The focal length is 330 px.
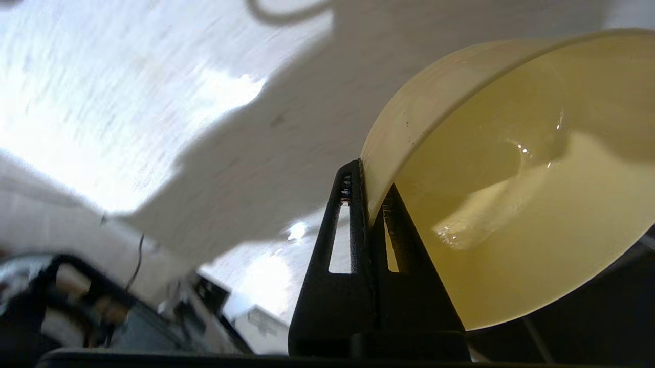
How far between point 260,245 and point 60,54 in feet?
0.622

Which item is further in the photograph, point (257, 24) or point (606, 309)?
point (606, 309)

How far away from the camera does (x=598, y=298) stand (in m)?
0.569

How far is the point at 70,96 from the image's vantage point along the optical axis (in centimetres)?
21.9

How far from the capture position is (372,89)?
22.1 cm

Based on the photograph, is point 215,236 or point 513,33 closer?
point 513,33

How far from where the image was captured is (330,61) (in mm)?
209

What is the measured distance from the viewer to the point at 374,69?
0.213 meters

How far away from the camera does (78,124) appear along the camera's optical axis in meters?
0.229

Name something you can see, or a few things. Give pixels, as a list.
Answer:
- yellow bowl (512, 205)

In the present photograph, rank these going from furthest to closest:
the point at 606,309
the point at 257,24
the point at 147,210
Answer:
the point at 606,309 → the point at 147,210 → the point at 257,24

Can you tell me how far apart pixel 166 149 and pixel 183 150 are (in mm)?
12

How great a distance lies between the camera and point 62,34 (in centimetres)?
20.0

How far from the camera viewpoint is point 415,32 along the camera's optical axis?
20.2cm

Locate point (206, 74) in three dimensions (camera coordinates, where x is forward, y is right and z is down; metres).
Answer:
(0.212, -0.079, -0.074)

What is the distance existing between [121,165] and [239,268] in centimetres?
12.8

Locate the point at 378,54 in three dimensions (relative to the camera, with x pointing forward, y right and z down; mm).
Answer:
(208, 32, -85)

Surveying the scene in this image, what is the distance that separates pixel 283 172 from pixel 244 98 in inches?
2.38
